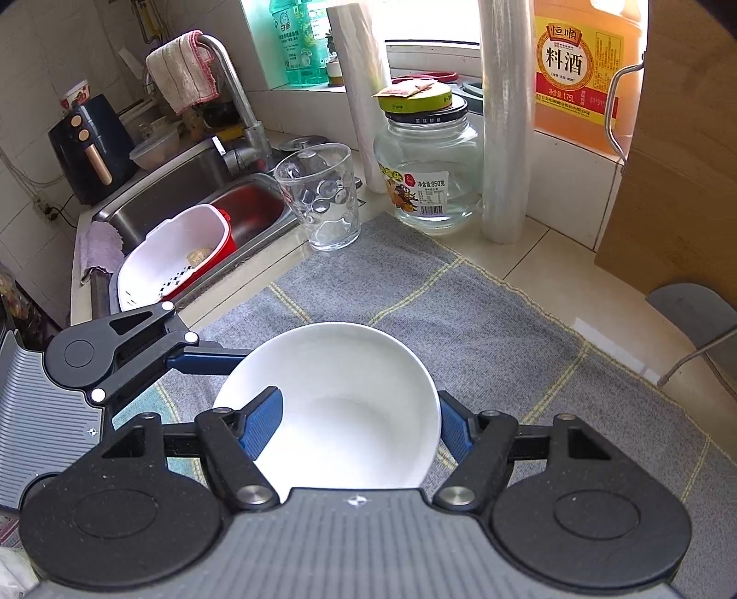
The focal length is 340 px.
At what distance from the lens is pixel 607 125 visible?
0.557 ft

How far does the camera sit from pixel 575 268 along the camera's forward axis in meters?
0.290

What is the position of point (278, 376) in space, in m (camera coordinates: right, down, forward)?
(-0.037, 0.029, 0.158)

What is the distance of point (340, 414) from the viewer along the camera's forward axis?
0.154 metres

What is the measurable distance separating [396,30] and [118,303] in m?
0.634

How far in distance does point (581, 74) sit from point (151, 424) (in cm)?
36.5

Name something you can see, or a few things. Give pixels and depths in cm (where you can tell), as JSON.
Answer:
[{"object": "sink", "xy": [184, 184], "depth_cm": 79.3}, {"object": "glass jar", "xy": [428, 174]}, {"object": "grey checked mat", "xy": [461, 314], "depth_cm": 28.4}, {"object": "clear drinking glass", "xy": [322, 197]}]

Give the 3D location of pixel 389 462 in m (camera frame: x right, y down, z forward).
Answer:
(0.014, 0.060, 0.132)

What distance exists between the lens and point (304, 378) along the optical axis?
0.524 ft

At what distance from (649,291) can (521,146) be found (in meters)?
0.162

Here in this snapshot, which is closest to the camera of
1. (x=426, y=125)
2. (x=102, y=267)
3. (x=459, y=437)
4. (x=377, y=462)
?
(x=459, y=437)

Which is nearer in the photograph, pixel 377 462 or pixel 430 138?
pixel 377 462

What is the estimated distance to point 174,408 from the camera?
0.901 feet

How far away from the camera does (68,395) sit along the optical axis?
0.115 metres

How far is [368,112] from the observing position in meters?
0.334

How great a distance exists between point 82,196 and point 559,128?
1130 mm

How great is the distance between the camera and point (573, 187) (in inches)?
10.81

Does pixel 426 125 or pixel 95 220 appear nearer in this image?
pixel 426 125
